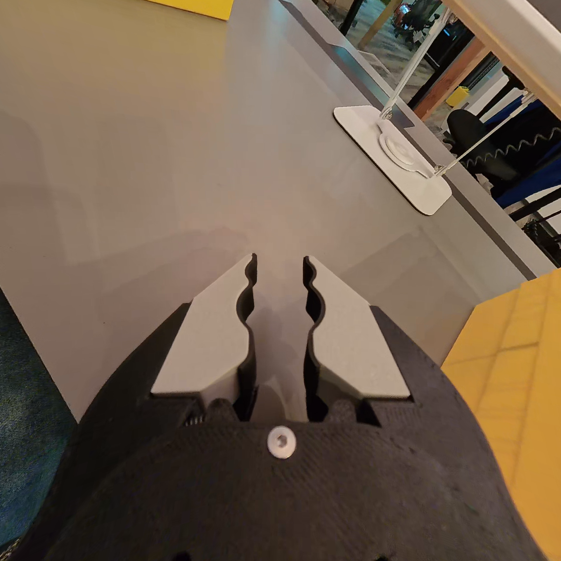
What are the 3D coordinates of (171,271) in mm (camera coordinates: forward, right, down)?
(157, -72, -6)

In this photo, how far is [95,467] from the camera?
4.9 centimetres

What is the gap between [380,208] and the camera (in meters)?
0.307

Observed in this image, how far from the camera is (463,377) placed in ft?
0.610

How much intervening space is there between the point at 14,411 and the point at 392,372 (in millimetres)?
205

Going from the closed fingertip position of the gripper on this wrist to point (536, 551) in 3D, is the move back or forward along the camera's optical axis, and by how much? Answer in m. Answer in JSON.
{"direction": "back", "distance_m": 0.113}

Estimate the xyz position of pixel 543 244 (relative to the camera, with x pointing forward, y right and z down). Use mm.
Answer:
(1559, 1745, -235)

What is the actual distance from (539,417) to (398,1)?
4816 millimetres

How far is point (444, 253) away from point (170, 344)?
367mm

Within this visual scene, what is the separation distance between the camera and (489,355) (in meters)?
0.188

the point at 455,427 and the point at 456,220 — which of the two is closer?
the point at 455,427

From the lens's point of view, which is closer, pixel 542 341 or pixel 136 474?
pixel 136 474

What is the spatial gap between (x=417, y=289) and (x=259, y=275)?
0.615 ft

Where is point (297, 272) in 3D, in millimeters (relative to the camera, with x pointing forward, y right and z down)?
(202, 14, -7)

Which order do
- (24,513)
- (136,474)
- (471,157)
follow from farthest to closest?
(471,157)
(24,513)
(136,474)

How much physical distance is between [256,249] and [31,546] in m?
0.171

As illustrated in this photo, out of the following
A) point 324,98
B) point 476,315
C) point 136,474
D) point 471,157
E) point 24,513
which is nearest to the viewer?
point 136,474

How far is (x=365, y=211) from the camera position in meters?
0.288

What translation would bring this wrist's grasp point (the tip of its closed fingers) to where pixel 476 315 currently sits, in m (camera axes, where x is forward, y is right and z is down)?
(0.119, 0.226, 0.055)

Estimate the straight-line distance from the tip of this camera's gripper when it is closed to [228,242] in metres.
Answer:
0.055

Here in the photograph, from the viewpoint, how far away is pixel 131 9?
0.265 meters

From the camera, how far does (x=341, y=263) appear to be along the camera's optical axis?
0.758 ft

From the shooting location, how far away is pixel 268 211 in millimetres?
219

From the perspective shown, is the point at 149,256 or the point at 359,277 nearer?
the point at 149,256

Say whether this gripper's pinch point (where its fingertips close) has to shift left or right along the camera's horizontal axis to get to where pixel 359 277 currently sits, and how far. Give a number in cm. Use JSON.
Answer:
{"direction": "right", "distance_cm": 7.8}

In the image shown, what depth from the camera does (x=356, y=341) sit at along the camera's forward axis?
3.07 inches

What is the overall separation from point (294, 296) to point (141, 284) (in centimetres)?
10.7
